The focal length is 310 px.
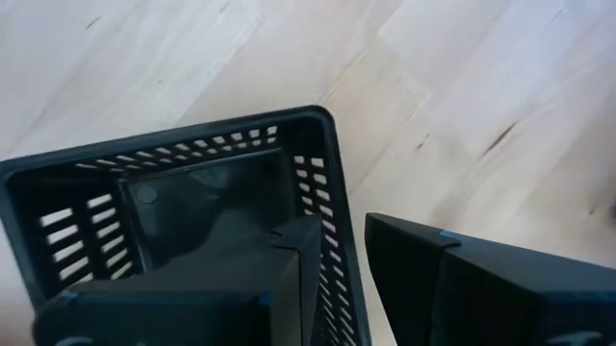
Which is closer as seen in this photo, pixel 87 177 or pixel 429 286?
pixel 429 286

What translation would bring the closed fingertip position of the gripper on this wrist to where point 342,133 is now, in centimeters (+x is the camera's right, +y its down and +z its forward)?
(0.7, -4.2, 6.1)

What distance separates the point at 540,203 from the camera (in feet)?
0.683

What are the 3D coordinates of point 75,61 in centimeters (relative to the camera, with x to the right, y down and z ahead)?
(-10.7, -5.2, 14.0)

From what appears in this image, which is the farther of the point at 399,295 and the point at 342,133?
the point at 342,133

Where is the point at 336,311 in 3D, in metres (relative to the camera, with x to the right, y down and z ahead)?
(0.014, 0.072, 0.164)

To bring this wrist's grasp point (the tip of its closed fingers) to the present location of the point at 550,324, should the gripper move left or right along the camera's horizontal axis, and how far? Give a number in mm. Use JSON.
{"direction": "right", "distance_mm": 18}

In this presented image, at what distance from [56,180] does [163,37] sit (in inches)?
3.04

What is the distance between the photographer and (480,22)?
174 millimetres

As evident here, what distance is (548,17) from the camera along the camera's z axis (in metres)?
0.182

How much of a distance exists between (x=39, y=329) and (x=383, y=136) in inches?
6.39

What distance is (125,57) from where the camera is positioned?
143 mm

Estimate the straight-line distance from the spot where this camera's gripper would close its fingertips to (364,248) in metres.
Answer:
0.086

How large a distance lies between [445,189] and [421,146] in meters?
0.033

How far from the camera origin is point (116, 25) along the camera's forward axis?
0.459 feet

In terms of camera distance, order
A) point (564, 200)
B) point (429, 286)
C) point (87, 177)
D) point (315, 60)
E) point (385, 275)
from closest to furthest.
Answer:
point (429, 286), point (385, 275), point (87, 177), point (315, 60), point (564, 200)

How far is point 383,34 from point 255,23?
6.7 cm

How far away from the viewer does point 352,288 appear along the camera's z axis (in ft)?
0.462

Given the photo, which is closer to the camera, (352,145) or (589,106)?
(352,145)

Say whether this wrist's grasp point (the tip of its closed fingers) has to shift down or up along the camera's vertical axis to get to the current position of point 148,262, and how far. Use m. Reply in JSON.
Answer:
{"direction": "down", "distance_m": 0.027}

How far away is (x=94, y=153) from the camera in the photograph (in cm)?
10.8

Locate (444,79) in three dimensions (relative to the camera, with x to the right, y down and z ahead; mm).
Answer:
(76, -55, 177)

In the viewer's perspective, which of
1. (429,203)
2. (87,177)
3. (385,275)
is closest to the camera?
(385,275)

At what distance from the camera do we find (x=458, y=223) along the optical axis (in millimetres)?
198

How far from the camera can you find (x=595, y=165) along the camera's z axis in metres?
0.211

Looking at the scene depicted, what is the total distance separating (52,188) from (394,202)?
16.4cm

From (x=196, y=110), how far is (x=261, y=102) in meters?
0.032
